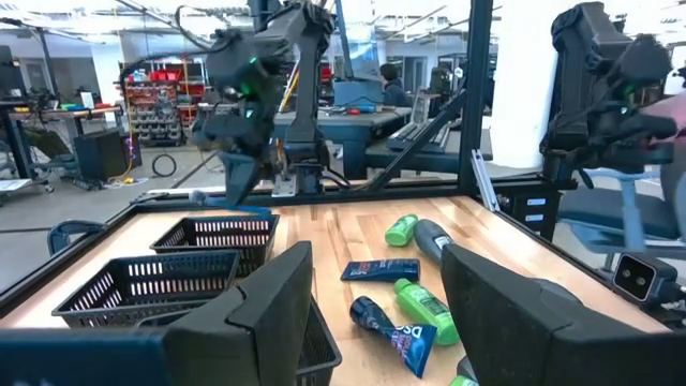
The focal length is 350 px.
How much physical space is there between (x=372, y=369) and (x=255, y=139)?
11.70 inches

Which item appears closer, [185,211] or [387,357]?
[387,357]

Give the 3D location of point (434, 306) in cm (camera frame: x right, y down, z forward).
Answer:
(9.4, 11.6, 36.8)

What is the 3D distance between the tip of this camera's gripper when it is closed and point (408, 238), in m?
0.49

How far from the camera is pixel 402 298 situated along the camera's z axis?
1.309ft

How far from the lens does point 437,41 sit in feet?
11.43

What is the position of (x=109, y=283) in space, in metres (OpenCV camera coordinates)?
(-0.286, 0.105, 0.416)

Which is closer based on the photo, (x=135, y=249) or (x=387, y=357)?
(x=387, y=357)

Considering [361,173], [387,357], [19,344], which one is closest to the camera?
[19,344]

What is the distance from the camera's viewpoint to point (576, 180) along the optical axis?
2.838 feet

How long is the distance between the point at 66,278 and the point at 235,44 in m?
0.41

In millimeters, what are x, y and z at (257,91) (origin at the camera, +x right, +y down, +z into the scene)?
(-110, -130, 430)

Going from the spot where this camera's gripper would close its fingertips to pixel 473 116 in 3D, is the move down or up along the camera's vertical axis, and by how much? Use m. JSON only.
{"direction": "up", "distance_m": 0.197}

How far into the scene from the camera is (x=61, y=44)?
3.77 m

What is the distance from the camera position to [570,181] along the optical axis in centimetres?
86.3

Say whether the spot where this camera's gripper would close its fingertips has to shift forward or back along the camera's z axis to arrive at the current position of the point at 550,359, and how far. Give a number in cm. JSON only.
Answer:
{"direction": "back", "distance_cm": 5.1}

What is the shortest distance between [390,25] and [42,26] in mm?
3674

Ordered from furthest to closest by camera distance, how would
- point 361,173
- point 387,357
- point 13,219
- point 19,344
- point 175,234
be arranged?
point 13,219
point 361,173
point 175,234
point 387,357
point 19,344

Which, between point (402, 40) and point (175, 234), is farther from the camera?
point (402, 40)

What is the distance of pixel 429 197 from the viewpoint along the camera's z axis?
0.79 m

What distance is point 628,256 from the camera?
0.42 meters

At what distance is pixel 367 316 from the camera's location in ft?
1.21

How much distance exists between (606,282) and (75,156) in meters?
4.01

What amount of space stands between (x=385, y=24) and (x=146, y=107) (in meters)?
2.87

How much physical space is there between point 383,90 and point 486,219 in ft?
2.82

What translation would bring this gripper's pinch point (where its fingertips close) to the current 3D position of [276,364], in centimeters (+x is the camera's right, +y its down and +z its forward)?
(-2.5, 1.5, -3.8)

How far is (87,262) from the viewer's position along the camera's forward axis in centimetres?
53.2
